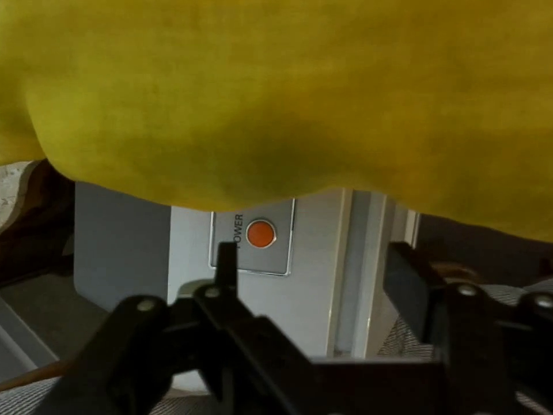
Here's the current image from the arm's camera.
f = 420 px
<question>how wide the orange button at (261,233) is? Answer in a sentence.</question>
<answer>Width-wise, the orange button at (261,233) comes in at 0.7 in.</answer>
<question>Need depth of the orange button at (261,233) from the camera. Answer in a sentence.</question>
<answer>In this image, the depth of the orange button at (261,233) is roughly 9.6 in.</answer>
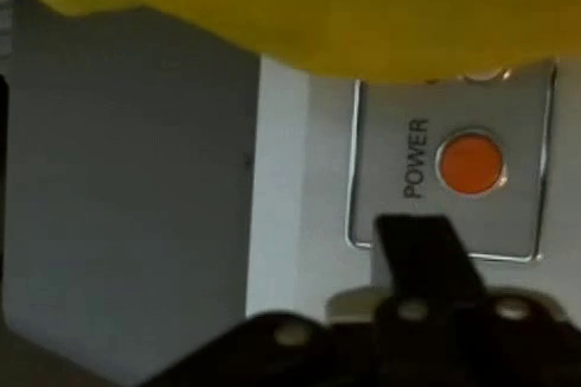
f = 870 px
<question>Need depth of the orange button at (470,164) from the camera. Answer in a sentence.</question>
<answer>In this image, the depth of the orange button at (470,164) is roughly 8.5 in.</answer>
